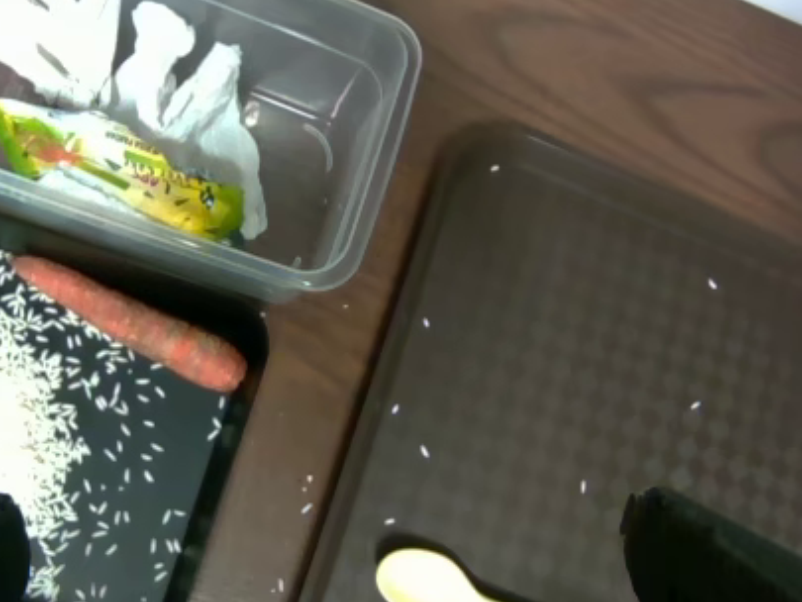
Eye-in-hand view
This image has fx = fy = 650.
- Would nudging the camera rightward bring the dark tray at (630, 349) closer to the middle of the view?
- yes
- For the part of the dark tray at (630, 349) to be deleted by the crop, which half of the frame should be trimmed off, left or right?
- right
